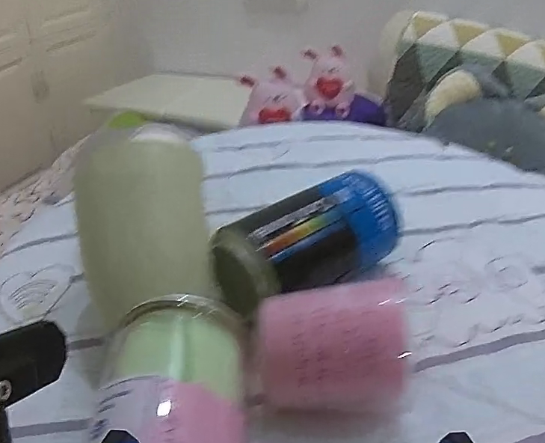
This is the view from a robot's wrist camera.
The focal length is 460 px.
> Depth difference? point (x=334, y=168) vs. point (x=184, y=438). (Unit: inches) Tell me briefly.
It's 11.6 inches deeper.
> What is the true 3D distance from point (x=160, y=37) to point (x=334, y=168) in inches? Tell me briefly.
About 62.1 inches apart.
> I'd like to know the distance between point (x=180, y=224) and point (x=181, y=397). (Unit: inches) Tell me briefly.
It's about 4.0 inches.
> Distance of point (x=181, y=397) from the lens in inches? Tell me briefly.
The depth is 6.1 inches.
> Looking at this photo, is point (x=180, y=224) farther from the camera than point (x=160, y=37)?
No
